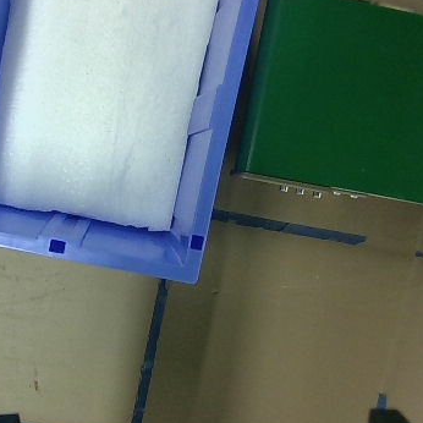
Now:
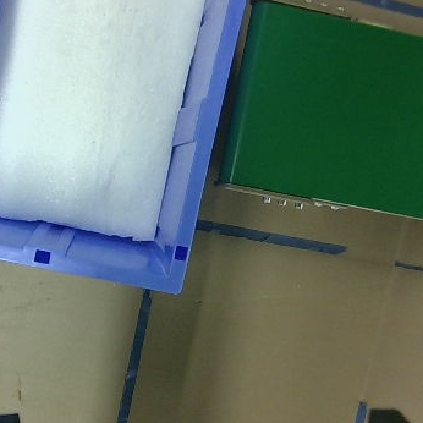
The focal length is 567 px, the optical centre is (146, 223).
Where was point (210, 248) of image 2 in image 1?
[227, 238]
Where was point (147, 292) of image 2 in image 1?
[163, 282]
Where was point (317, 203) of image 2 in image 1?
[336, 192]
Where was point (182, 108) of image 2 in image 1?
[198, 96]
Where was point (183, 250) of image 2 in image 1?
[199, 239]
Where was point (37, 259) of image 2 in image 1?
[52, 249]
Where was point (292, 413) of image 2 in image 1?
[310, 405]
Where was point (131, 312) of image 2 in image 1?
[147, 303]
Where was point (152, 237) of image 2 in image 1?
[167, 227]
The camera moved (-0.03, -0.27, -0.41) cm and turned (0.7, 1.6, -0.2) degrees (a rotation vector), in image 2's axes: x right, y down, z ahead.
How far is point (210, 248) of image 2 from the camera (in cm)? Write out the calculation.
In image 1: (227, 238)
Lens distortion: small
Corrected for the turn = (227, 238) rotated by (-0.7, -1.6, 0.2) degrees = (211, 245)
Disparity in y = 245 - 248 = -3 px, too small to triangulate
Depth by eye ≈ 54.5 cm
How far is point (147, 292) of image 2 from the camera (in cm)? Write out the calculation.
In image 1: (163, 282)
Lens distortion: small
Corrected for the turn = (163, 282) rotated by (-0.7, -1.6, 0.2) degrees = (147, 289)
Disparity in y = 289 - 292 = -3 px, too small to triangulate
Depth by eye ≈ 54.4 cm
